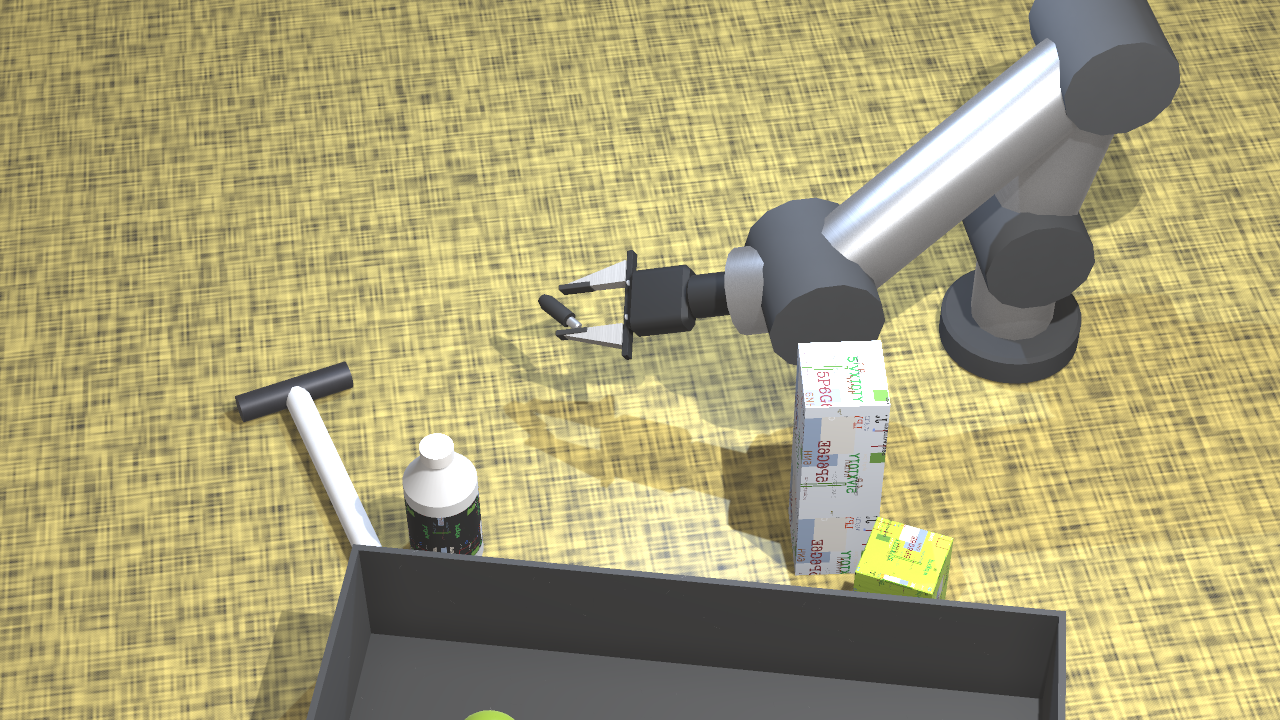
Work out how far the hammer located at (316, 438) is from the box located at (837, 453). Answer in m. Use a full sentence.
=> Going straight from the hammer located at (316, 438) to the box located at (837, 453) covers 0.51 m.
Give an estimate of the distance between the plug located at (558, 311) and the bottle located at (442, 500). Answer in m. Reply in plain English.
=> Straight-line distance, the plug located at (558, 311) to the bottle located at (442, 500): 0.24 m.
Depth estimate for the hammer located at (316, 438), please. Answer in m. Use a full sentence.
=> From the lens, the hammer located at (316, 438) is about 2.24 m away.
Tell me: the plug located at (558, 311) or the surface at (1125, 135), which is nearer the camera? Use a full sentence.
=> In this photo, of the plug located at (558, 311) and the surface at (1125, 135), the one closer to the camera is the plug located at (558, 311).
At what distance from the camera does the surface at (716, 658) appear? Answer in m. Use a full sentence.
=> The camera is separated from the surface at (716, 658) by 2.08 m.
